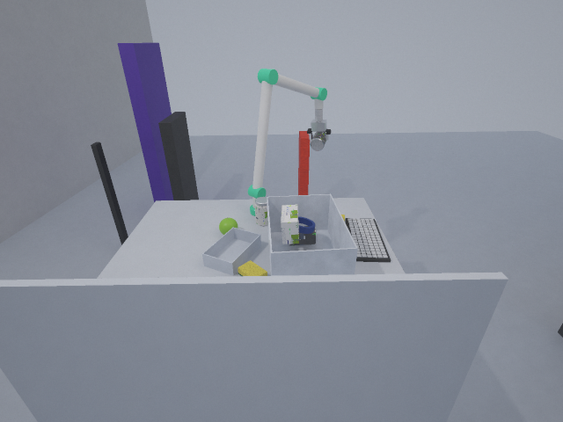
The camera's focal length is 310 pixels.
Input: How far from the sponge near (x=251, y=270) is the bin near (x=231, y=251), in m? A rough figure will do. Tell me briefly.
Output: Around 0.2 m.
Input: How far away does the bin near (x=231, y=251) sit from the point where this was shot, in m? A rough figure will do. Tell me briefly.
Output: Roughly 1.2 m.
Input: From where the camera stands, is the spot at (x=293, y=389) or the spot at (x=551, y=275) closer? Tell me briefly.
Output: The spot at (x=293, y=389) sits closer.
Input: what is distance of the jar near (x=261, y=211) to the camera
I need it in m. A rough figure will do. Tell me briefly.
Output: I'd estimate 1.3 m.
Input: Is the gap between the camera and the can near (x=318, y=141) smaller than 0.76 m? Reply YES or NO.
Output: NO
Input: Is the distance from the camera to the sponge near (x=251, y=270) smaller than the distance from the camera to the spot at (x=512, y=294)? Reply YES or NO.
Output: YES
Input: Tell me the distance between the camera and the spot at (x=259, y=194). I need it in m. A rough figure will do. Tell me briefly.
Output: 1.4 m.
